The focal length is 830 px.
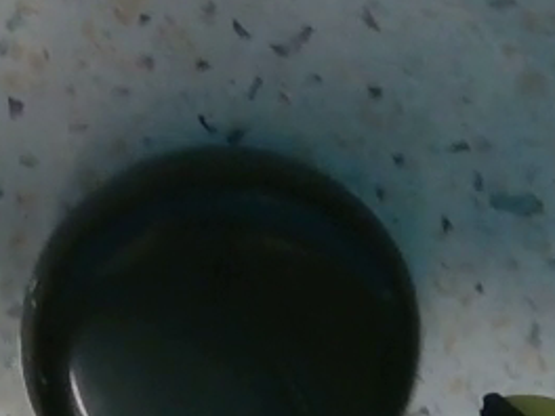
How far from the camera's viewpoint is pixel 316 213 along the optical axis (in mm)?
99

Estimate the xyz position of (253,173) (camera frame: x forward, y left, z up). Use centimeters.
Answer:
(9.9, 0.3, 0.4)

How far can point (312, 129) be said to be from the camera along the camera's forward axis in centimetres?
11.1

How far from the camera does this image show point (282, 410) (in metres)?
0.10

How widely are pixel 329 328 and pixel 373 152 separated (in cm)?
2.6

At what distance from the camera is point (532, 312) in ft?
0.41

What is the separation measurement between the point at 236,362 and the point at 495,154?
0.149 feet

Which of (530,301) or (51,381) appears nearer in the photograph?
(51,381)

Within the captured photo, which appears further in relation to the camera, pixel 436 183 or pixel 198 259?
pixel 436 183

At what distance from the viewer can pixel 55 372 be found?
9.8 cm

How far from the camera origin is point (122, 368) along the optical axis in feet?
0.32

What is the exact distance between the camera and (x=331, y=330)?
0.333ft

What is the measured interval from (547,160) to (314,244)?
39mm

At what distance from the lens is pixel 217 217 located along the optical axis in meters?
0.10

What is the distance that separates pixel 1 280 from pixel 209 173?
0.117 feet

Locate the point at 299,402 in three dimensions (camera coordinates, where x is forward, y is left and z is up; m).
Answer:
(0.103, -0.002, -0.023)

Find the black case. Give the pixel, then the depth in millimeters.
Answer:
(219,333), 99 millimeters
